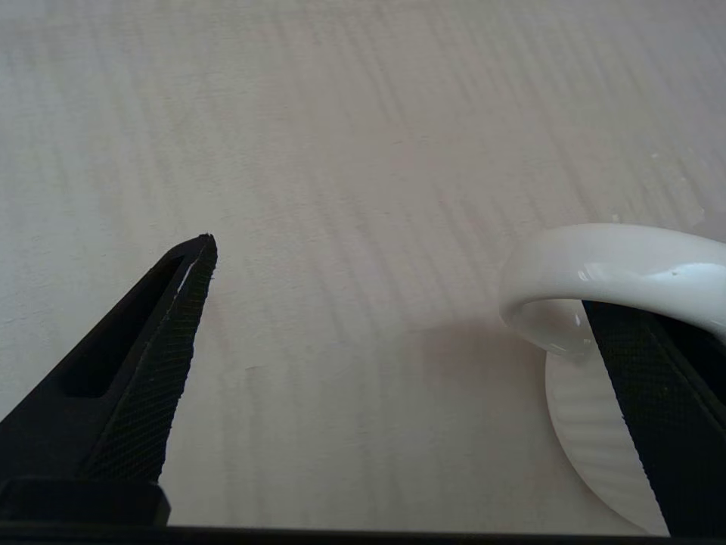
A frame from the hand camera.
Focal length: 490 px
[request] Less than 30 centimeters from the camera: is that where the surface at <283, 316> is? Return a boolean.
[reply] true
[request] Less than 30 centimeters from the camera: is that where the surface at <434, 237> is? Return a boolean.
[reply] true
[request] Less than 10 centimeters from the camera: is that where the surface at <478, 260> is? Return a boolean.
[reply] false
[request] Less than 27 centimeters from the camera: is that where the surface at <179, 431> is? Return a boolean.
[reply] true
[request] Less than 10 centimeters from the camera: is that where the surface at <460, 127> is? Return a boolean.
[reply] false
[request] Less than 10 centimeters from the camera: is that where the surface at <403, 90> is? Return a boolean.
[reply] false
